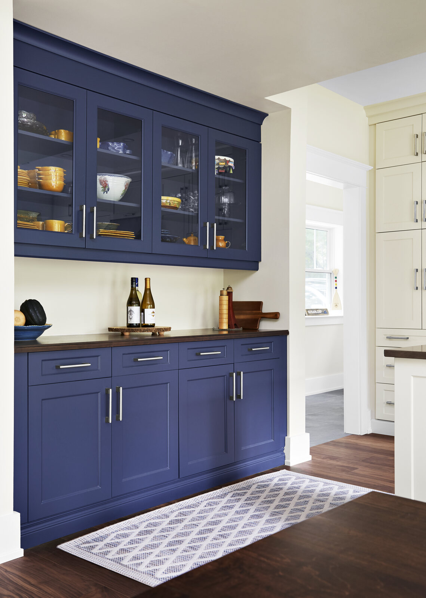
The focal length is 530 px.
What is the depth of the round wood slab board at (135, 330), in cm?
311.3
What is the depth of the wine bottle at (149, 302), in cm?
329.7
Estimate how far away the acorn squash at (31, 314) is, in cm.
265.2
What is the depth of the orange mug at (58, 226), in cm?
267.0
